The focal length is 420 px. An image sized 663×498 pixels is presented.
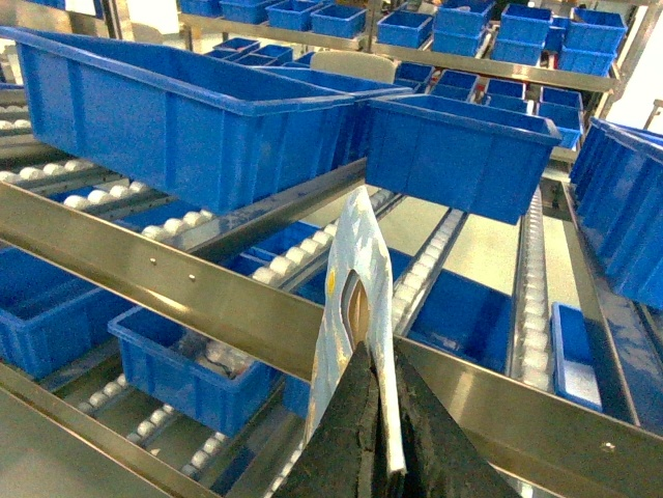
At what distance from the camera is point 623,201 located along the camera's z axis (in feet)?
1.803

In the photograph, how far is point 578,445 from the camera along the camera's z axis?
0.320 m

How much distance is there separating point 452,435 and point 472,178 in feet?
2.500

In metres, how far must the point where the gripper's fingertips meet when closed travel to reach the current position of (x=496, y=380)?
0.275

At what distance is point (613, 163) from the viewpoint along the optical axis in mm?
647

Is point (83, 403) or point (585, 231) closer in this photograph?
point (585, 231)

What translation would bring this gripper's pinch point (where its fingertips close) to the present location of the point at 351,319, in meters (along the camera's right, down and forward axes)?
(-0.005, -0.004, 0.021)

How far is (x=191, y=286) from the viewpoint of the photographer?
1.473 feet

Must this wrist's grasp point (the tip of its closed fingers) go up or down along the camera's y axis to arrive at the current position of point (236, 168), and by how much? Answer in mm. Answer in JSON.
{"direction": "up", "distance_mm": 142}

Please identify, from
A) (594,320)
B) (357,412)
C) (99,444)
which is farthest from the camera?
(99,444)

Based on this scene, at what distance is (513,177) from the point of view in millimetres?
752

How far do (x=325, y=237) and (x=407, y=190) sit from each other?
0.283 metres

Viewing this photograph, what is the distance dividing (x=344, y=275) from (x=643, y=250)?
0.499m

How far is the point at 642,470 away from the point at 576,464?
1.68 inches

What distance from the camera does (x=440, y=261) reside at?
24.65 inches

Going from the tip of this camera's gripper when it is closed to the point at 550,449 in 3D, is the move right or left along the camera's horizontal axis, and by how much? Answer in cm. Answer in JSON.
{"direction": "right", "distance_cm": 16.1}

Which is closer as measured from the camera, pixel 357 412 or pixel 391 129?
pixel 357 412

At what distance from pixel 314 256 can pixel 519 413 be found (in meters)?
0.324

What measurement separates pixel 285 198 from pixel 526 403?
454 mm

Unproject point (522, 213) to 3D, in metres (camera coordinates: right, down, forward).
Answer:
(0.343, -0.081, 0.774)

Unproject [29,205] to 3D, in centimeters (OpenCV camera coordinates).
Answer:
(-39.2, -6.4, 52.0)

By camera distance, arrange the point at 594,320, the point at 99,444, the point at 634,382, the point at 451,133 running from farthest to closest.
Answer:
the point at 99,444 → the point at 451,133 → the point at 594,320 → the point at 634,382

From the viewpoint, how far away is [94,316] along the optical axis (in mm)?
1013

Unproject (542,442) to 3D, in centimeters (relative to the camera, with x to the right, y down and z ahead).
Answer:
(16.4, 15.1, 33.4)

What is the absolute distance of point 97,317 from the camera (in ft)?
3.358

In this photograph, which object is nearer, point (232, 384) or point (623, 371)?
point (623, 371)

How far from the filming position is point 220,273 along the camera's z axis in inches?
16.81
